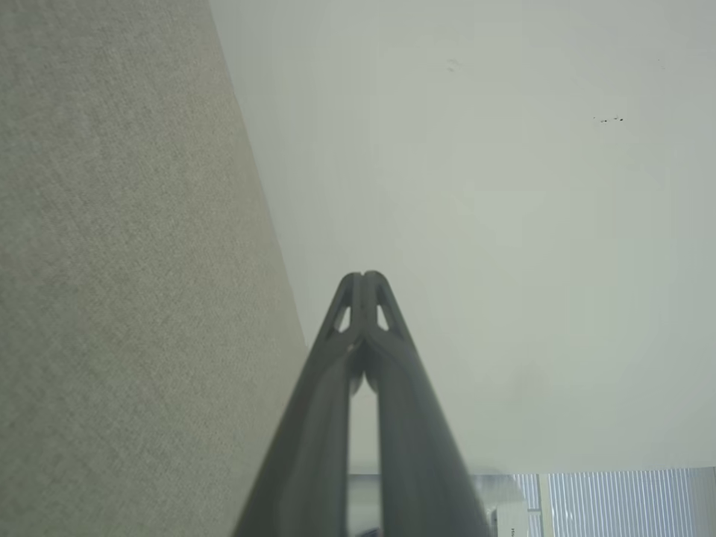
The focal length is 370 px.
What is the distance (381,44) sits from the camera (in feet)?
1.707

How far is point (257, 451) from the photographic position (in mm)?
346

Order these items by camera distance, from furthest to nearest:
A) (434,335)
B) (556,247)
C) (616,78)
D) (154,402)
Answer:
1. (434,335)
2. (556,247)
3. (616,78)
4. (154,402)

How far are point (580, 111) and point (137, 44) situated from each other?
1.974 ft

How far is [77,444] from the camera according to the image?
169 millimetres

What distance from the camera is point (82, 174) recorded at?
17.5 centimetres

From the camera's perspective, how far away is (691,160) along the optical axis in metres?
0.580

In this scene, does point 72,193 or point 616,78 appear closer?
point 72,193

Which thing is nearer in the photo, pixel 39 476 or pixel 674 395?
pixel 39 476

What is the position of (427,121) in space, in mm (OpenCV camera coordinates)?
(111, -239, 577)

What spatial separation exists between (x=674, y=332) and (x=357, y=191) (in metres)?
0.748

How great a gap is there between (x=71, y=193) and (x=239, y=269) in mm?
173

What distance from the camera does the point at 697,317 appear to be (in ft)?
2.361

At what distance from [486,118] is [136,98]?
20.07 inches

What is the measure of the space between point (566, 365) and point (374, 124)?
75.0 cm

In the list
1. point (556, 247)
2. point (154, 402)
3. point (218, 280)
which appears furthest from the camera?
point (556, 247)

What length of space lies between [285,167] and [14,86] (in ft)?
1.667

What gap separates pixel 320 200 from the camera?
672mm

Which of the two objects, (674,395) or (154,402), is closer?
(154,402)

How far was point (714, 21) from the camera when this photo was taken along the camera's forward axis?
459mm

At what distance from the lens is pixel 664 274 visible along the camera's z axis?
2.360 ft

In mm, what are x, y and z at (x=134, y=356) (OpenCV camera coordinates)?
(-121, 47, 204)

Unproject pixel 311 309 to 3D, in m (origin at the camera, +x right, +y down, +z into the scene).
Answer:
(-0.105, 0.089, 0.829)
